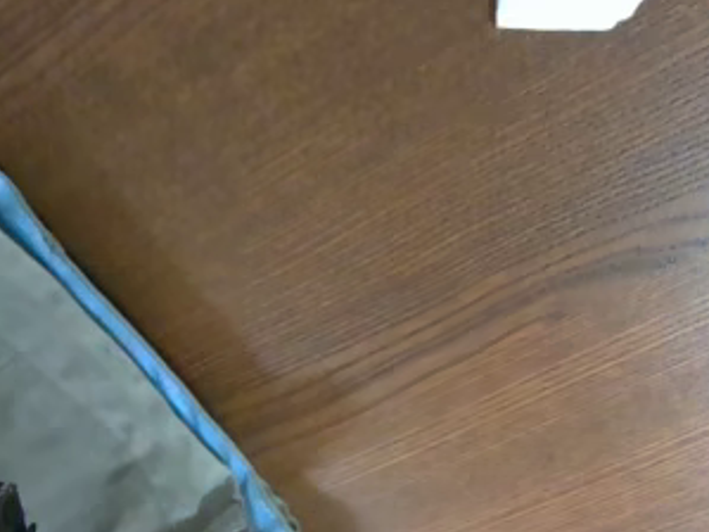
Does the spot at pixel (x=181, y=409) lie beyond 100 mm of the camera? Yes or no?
yes
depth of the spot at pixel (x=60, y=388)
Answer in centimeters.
32.9 cm
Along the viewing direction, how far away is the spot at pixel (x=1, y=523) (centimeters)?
9.1 cm
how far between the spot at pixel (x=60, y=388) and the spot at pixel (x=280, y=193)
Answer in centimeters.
13.0 cm
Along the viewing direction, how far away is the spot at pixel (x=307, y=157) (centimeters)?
28.3 cm
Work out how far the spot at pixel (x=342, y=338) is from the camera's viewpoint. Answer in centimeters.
30.8 cm
